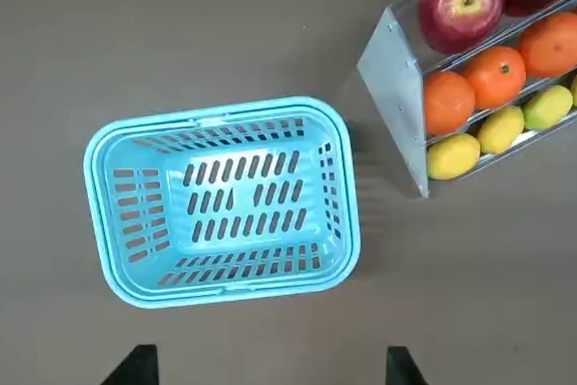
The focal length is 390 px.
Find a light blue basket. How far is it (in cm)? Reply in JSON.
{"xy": [219, 116], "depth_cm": 45.8}
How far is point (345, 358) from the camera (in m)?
0.678
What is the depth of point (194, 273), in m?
0.555
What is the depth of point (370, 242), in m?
0.650
